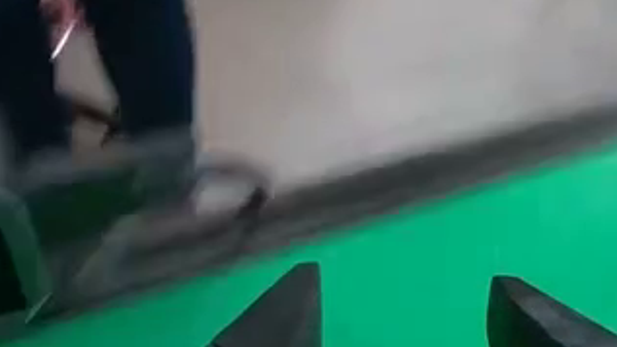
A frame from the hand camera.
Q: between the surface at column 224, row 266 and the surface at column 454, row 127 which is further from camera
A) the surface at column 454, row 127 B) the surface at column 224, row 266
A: A) the surface at column 454, row 127
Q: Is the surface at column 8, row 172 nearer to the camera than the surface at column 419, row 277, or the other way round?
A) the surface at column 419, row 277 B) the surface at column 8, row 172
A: B) the surface at column 8, row 172
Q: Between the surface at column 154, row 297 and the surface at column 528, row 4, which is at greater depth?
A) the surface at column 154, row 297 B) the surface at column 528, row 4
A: B) the surface at column 528, row 4
